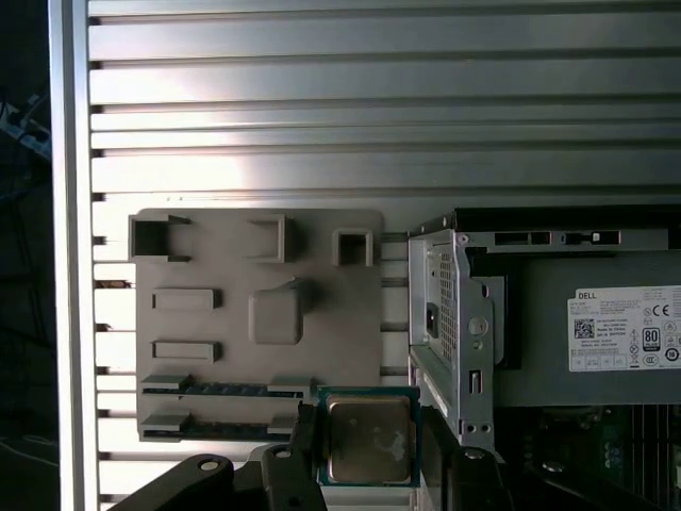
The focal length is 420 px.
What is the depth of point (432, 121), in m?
0.371
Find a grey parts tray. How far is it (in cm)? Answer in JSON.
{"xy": [259, 298], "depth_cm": 23.2}
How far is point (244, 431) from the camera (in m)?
0.367
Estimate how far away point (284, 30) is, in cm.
37.2
